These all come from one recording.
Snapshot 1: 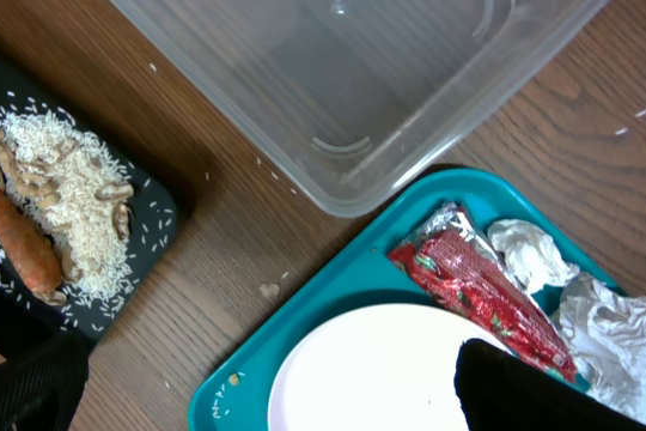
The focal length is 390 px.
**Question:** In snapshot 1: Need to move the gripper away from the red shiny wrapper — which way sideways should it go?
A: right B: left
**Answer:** B

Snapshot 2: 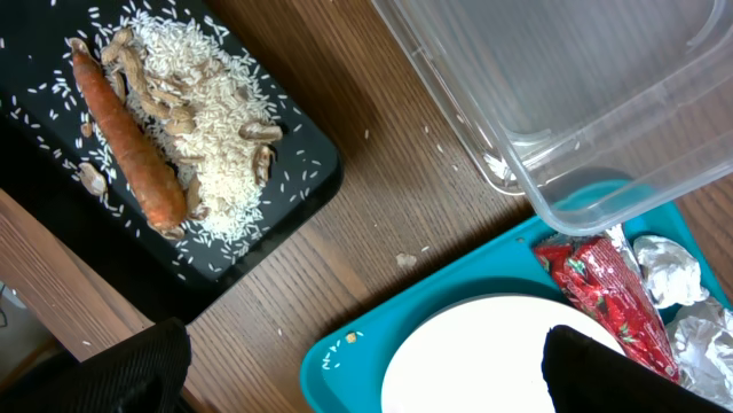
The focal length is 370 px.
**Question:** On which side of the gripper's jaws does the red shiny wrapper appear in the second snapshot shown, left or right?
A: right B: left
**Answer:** A

